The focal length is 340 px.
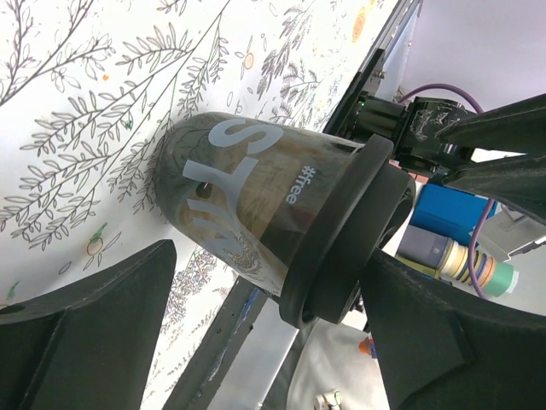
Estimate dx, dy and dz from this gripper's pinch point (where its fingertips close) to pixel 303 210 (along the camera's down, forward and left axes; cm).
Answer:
(-1.7, -3.4, -1.4)

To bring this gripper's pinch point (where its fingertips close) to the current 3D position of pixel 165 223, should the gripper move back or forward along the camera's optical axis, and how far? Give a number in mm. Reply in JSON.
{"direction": "forward", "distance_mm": 38}

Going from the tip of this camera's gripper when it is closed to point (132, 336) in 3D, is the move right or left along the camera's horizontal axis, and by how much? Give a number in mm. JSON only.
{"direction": "left", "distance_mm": 41}

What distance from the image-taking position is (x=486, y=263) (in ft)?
7.280

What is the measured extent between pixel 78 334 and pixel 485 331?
0.084m

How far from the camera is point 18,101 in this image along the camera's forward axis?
10.0cm

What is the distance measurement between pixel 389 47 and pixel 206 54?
0.429 m

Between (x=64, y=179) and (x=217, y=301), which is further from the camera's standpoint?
(x=217, y=301)

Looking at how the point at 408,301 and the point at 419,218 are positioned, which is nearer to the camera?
the point at 408,301

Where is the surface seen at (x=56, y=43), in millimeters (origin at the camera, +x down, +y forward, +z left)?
(-51, 103, 65)

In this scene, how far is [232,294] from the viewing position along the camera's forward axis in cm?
32.7

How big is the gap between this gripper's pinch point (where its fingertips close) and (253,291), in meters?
0.246

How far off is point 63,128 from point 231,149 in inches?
2.44

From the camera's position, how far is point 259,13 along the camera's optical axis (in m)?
0.188

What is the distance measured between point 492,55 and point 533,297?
2565mm

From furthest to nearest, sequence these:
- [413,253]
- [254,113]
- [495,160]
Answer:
[413,253] > [254,113] > [495,160]

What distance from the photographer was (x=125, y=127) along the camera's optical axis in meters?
0.139

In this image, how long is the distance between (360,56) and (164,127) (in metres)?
0.315

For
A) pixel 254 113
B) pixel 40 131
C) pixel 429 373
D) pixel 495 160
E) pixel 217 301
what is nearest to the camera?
pixel 429 373

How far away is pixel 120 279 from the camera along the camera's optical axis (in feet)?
0.314

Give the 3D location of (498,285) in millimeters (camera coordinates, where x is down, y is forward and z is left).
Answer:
(515, 2198, -1544)

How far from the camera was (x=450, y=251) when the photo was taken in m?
2.322

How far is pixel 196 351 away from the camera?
0.981 feet

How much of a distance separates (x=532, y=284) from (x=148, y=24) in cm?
311.1

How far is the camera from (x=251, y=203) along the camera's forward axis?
0.419 feet

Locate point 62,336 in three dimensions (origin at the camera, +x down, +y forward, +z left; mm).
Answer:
(27, 69, 43)
